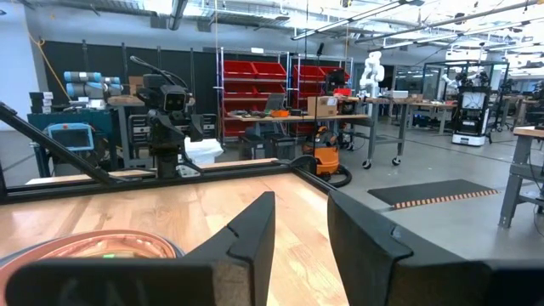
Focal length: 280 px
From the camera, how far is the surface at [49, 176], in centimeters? 224.8 centimeters
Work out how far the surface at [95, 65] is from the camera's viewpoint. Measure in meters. 3.538 meters
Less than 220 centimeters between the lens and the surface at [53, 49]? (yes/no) no
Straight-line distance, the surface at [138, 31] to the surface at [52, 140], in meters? 4.681 meters
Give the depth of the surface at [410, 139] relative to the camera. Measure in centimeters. 584.4 centimeters
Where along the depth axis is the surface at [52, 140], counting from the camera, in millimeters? 610 millimeters
